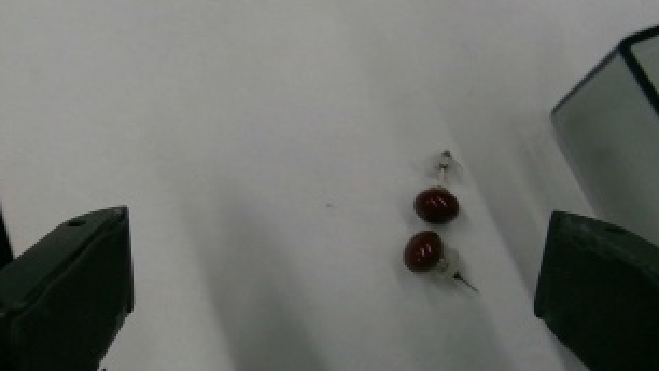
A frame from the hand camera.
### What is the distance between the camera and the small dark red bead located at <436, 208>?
121 mm or so.

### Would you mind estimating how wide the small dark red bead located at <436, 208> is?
My estimate is 10 mm.

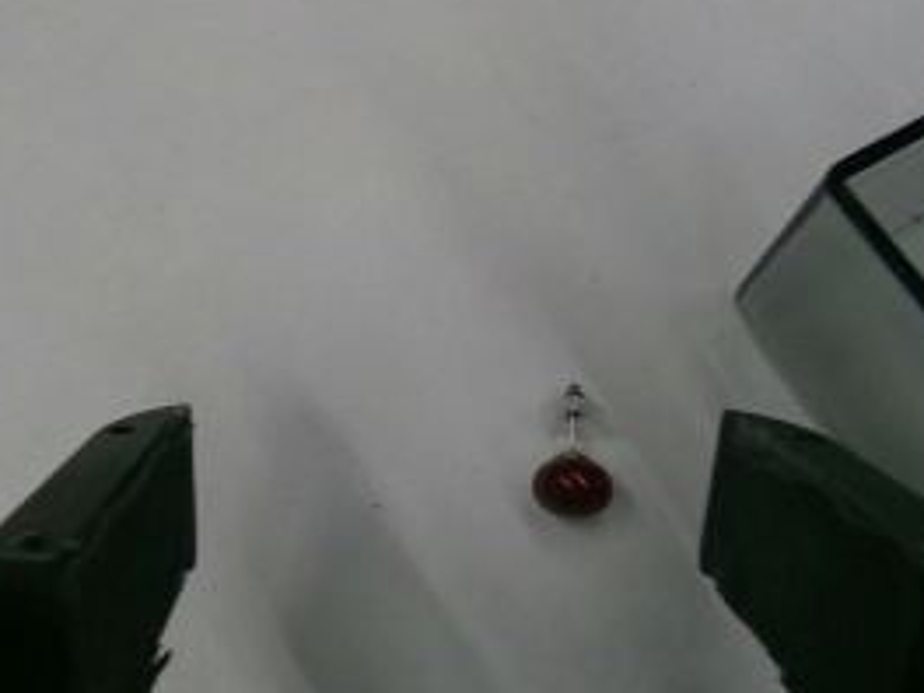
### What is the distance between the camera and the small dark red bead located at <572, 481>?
109 mm or so.

